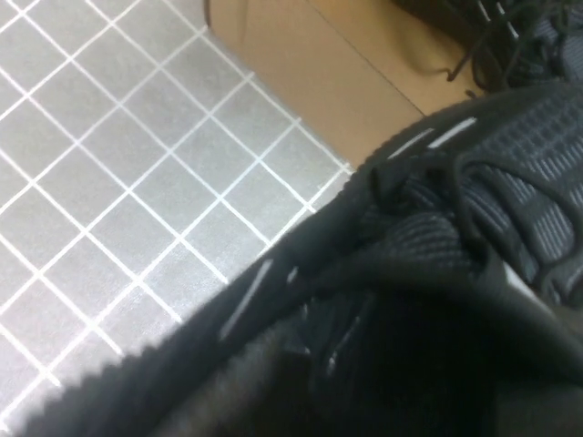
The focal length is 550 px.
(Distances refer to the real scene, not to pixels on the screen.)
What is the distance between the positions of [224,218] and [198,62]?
118mm

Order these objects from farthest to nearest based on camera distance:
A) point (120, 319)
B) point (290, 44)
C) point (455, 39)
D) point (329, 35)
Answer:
1. point (455, 39)
2. point (120, 319)
3. point (290, 44)
4. point (329, 35)

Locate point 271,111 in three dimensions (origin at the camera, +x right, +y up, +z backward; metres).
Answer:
(-0.009, 0.083, -0.400)

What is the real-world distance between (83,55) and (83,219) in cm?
12.0

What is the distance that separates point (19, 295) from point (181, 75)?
186 millimetres

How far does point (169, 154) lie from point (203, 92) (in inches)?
2.07

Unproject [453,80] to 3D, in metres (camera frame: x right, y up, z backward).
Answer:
(0.124, 0.106, -0.404)

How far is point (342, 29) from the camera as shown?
1.363ft

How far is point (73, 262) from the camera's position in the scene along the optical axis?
0.363 m

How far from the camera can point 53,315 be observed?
0.355 m

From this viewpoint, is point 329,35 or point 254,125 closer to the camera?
point 329,35

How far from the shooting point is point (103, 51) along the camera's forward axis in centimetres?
39.4

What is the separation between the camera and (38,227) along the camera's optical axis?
365 millimetres

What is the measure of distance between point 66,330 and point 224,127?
0.173m

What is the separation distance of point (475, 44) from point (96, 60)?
0.869 feet

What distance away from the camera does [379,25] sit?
0.420 metres

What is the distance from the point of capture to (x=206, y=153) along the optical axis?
0.388m

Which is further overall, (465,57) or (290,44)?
(465,57)

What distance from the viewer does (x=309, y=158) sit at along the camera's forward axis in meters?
0.396

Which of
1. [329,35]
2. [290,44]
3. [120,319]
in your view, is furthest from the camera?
[120,319]

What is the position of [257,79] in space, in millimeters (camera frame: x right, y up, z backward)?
(-20, 106, -403)

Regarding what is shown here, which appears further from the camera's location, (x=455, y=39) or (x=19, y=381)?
(x=455, y=39)

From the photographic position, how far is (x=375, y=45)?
1.366ft
